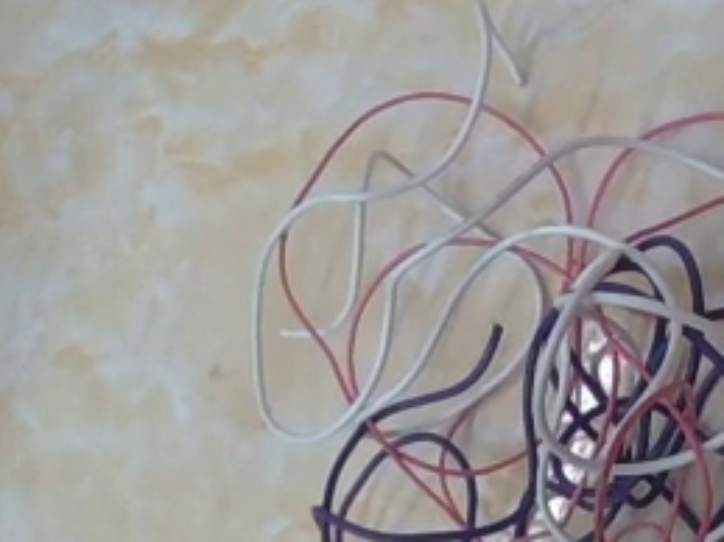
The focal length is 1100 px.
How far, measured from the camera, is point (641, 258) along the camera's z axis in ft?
0.711

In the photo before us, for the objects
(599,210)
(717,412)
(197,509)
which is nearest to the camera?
(717,412)

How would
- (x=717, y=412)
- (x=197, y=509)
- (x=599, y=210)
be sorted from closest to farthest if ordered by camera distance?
(x=717, y=412) → (x=599, y=210) → (x=197, y=509)

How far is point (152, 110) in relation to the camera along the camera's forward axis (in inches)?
12.97

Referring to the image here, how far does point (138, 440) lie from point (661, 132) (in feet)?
0.544

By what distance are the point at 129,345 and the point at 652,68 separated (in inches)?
6.51

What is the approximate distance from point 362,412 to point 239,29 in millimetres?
115

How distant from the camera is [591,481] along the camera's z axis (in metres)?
0.215

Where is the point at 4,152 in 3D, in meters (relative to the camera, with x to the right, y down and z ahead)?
(-0.112, -0.036, 0.373)

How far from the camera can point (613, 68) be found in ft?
0.765

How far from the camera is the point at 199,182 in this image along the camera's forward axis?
31.1 centimetres

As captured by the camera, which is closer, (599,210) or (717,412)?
(717,412)

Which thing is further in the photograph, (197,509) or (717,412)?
(197,509)

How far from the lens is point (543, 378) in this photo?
227mm

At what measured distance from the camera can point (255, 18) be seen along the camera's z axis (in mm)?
309

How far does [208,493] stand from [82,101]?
0.132 meters

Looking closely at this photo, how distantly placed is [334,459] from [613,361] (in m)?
0.076

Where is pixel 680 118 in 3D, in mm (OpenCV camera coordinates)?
(64, -31, 220)

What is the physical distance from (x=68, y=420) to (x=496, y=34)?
16.8 cm

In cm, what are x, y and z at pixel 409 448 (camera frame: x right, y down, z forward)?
(1.1, 4.0, 24.7)

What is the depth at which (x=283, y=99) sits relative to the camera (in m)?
0.296

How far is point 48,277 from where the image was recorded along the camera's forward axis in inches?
13.65
